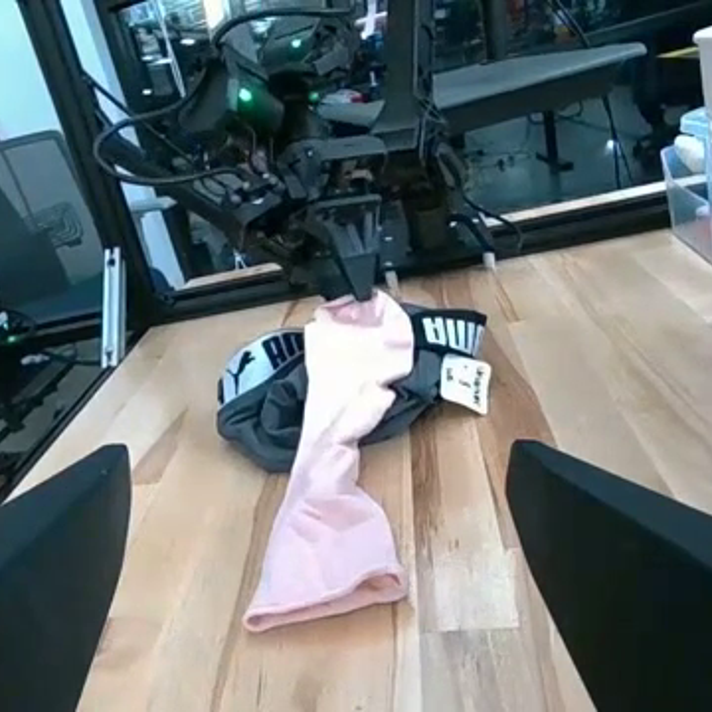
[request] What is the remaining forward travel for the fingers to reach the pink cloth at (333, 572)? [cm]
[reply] 17.3 cm.
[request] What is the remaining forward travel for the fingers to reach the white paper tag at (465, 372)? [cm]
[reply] 33.0 cm.
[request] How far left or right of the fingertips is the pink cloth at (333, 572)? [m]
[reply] 0.024 m to the right.
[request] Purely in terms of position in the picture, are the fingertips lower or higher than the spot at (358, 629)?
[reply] Higher.
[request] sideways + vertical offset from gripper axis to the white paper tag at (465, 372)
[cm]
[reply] 13.1 cm to the right / 11.5 cm down.
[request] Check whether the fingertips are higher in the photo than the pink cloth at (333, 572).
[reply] Yes.
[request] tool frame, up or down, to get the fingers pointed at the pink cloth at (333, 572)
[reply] Down.
